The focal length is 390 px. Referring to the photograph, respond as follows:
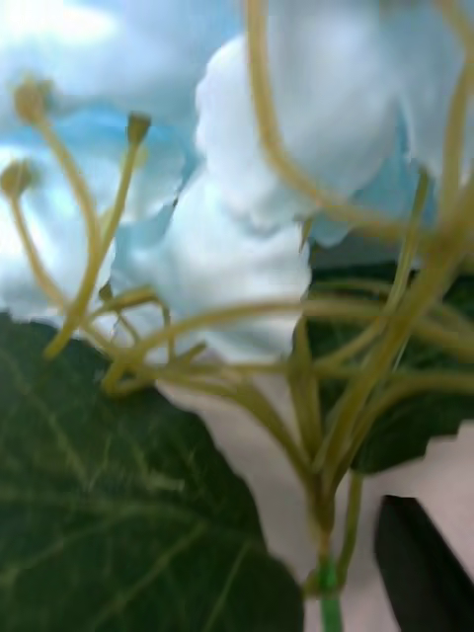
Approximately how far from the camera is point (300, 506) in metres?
0.108

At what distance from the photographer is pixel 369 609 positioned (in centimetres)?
10.6
